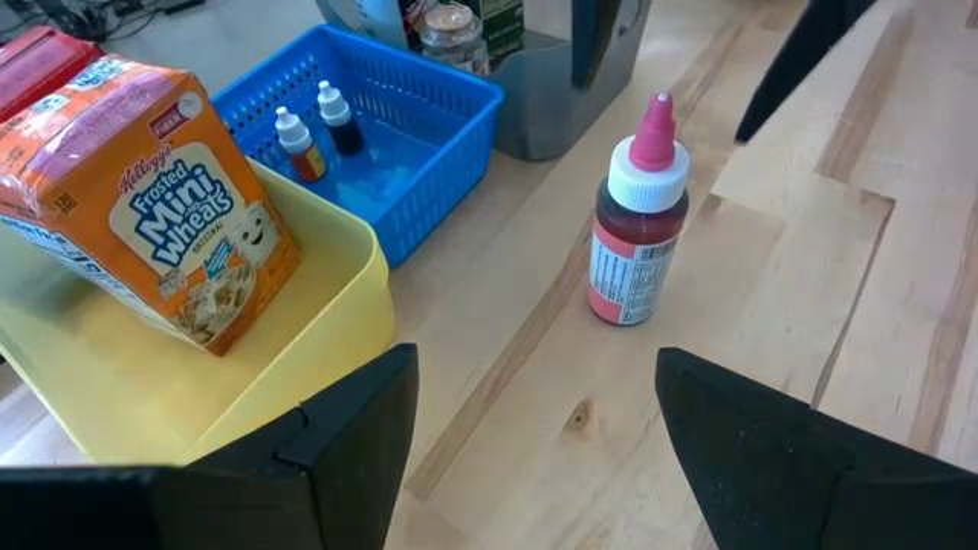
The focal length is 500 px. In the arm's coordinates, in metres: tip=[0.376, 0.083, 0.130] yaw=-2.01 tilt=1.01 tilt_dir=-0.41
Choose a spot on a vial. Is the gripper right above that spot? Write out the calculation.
Vial: pixel (637, 229)
Where the gripper would land: (533, 503)
Error right in the picture ≈ 0.042 m
Error up in the picture ≈ 0.075 m
Picture right, in the arm's axes = (cos(yaw), sin(yaw)) = (cos(-2.01), sin(-2.01)) = (-0.425, -0.905)
Picture up, in the arm's axes = (-sin(yaw), cos(yaw)) = (0.905, -0.425)
Move = error right × picture right + error up × picture up = 0.042 × (-0.425, -0.905) + 0.075 × (0.905, -0.425) = (0.050, -0.070) m
Target = tip + move = (0.376, 0.083) + (0.050, -0.070) = (0.426, 0.013) m
Length of the move = √(0.050² + (-0.070)²) = 0.086 m
Lined up (within 0.02 m)? 0.086 ≥ 0.02, so no
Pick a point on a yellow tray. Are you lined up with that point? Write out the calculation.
Yellow tray: pixel (314, 327)
Where the gripper would land: (533, 503)
Error right in the picture ≈ -0.081 m
Error up in the picture ≈ 0.048 m
Picture right, in the arm's axes = (cos(yaw), sin(yaw)) = (cos(-2.01), sin(-2.01)) = (-0.425, -0.905)
Picture up, in the arm's axes = (-sin(yaw), cos(yaw)) = (0.905, -0.425)
Move = error right × picture right + error up × picture up = -0.081 × (-0.425, -0.905) + 0.048 × (0.905, -0.425) = (0.078, 0.053) m
Target = tip + move = (0.376, 0.083) + (0.078, 0.053) = (0.454, 0.136) m
Length of the move = √(0.078² + 0.053²) = 0.094 m
Lined up (within 0.02 m)? 0.094 ≥ 0.02, so no
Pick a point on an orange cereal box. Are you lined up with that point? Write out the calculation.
Orange cereal box: pixel (161, 200)
Where the gripper would land: (533, 503)
Error right in the picture ≈ -0.143 m
Error up in the picture ≈ 0.092 m
Picture right, in the arm's axes = (cos(yaw), sin(yaw)) = (cos(-2.01), sin(-2.01)) = (-0.425, -0.905)
Picture up, in the arm's axes = (-sin(yaw), cos(yaw)) = (0.905, -0.425)
Move = error right × picture right + error up × picture up = -0.143 × (-0.425, -0.905) + 0.092 × (0.905, -0.425) = (0.144, 0.090) m
Target = tip + move = (0.376, 0.083) + (0.144, 0.090) = (0.520, 0.173) m
Length of the move = √(0.144² + 0.090²) = 0.170 m
Lined up (within 0.02 m)? 0.170 ≥ 0.02, so no
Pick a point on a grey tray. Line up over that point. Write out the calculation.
Grey tray: pixel (550, 92)
Where the gripper would land: (533, 503)
Error right in the picture ≈ 0.018 m
Error up in the picture ≈ 0.189 m
Picture right, in the arm's axes = (cos(yaw), sin(yaw)) = (cos(-2.01), sin(-2.01)) = (-0.425, -0.905)
Picture up, in the arm's axes = (-sin(yaw), cos(yaw)) = (0.905, -0.425)
Move = error right × picture right + error up × picture up = 0.018 × (-0.425, -0.905) + 0.189 × (0.905, -0.425) = (0.163, -0.097) m
Target = tip + move = (0.376, 0.083) + (0.163, -0.097) = (0.539, -0.014) m
Length of the move = √(0.163² + (-0.097)²) = 0.190 m
Lined up already (within 0.02 m)? 0.190 ≥ 0.02, so no
